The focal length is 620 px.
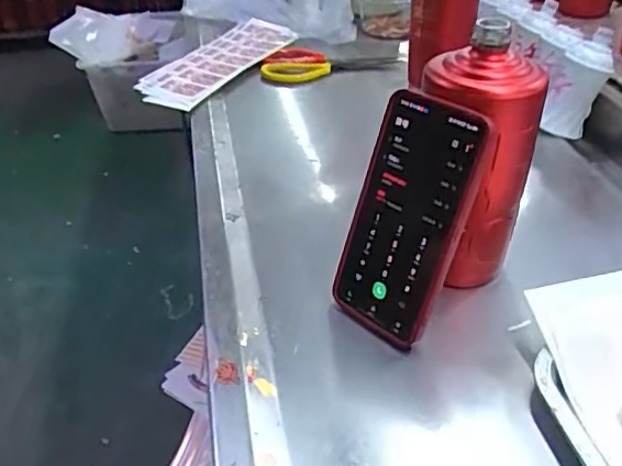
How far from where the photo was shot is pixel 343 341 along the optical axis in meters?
0.465

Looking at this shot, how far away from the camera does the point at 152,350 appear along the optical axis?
1.512m

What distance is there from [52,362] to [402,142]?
133.5cm

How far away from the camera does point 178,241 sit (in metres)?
1.680

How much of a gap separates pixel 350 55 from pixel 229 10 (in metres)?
0.229

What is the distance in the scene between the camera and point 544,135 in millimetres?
742

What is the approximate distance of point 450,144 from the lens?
40.6cm

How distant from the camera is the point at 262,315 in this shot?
48.1cm

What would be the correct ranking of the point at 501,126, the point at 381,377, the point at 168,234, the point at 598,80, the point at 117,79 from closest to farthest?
the point at 501,126 < the point at 381,377 < the point at 598,80 < the point at 168,234 < the point at 117,79

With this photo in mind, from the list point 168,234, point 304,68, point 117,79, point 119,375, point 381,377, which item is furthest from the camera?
point 117,79

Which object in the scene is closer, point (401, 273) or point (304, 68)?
point (401, 273)

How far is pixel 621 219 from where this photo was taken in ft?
2.104

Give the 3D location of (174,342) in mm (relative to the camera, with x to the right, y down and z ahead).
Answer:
(-330, 264, 1506)

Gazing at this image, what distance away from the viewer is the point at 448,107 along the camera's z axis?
1.352 ft

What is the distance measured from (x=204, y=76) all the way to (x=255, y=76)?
7.1 centimetres

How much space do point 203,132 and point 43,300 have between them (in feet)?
3.616

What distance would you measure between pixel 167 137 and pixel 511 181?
1.702 m

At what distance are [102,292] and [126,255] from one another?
4.82 inches

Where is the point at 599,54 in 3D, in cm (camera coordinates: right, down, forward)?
(32.8, -20.3, 71.1)

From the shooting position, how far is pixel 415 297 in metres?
0.439

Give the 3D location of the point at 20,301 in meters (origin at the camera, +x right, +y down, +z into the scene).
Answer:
(-0.758, 0.179, 1.630)

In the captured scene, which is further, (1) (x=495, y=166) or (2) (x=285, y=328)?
(2) (x=285, y=328)

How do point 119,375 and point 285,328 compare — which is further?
point 119,375
